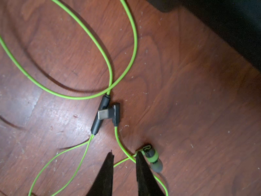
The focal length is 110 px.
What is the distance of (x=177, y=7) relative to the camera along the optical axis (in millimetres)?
85

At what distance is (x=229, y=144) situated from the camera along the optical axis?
12.5 centimetres

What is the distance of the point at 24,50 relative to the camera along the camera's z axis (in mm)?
82

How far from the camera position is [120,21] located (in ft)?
0.274

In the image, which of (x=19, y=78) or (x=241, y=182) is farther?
(x=241, y=182)

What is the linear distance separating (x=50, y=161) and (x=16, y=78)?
0.258ft

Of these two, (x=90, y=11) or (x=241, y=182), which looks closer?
(x=90, y=11)

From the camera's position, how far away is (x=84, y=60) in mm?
88

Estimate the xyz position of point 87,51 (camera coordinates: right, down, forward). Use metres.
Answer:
(-0.035, -0.035, 0.087)

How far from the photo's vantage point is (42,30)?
0.080 m

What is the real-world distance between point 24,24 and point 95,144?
0.108 m

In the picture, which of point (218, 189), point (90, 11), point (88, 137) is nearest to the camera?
point (90, 11)

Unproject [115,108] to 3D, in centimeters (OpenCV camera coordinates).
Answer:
(-1.3, 0.8, 9.5)

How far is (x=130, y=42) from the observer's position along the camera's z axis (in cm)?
8.8

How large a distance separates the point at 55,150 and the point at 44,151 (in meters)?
0.011

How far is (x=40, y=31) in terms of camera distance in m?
0.080

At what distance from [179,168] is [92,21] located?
0.524 ft

